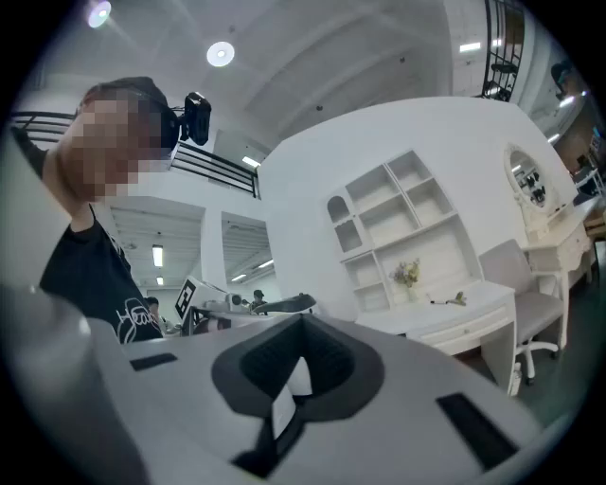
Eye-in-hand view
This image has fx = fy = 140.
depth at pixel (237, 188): 2.45 m.
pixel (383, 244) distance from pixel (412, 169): 0.84 m.
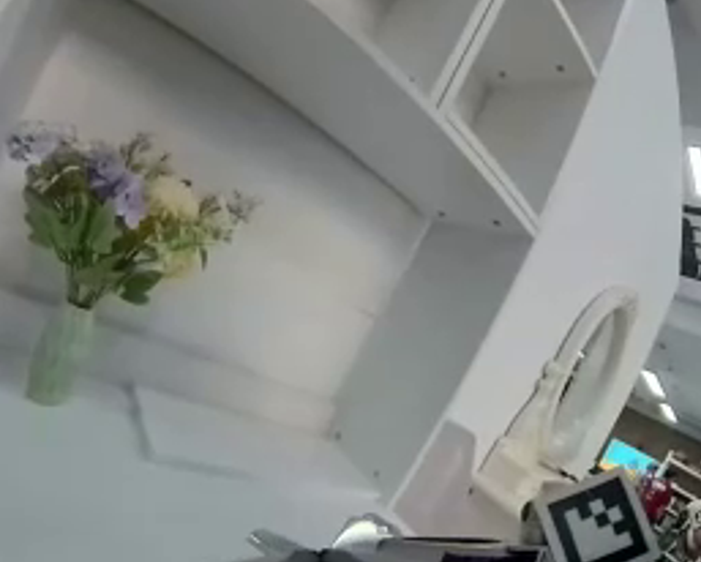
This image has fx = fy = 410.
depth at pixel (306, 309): 0.73 m.
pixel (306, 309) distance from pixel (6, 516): 0.56 m.
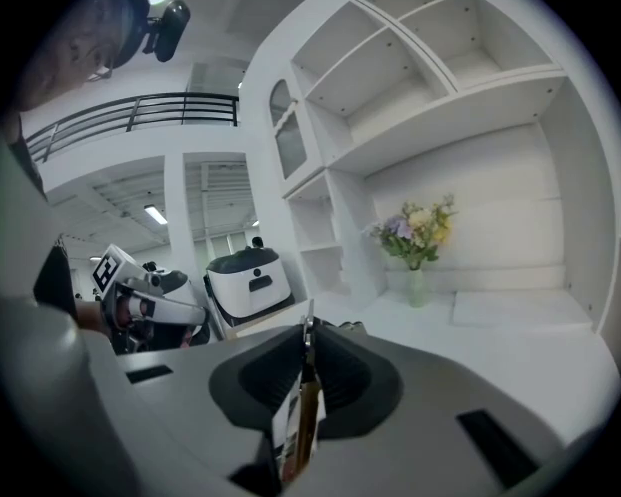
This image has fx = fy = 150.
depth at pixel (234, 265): 0.89 m.
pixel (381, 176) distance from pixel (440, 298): 0.51 m.
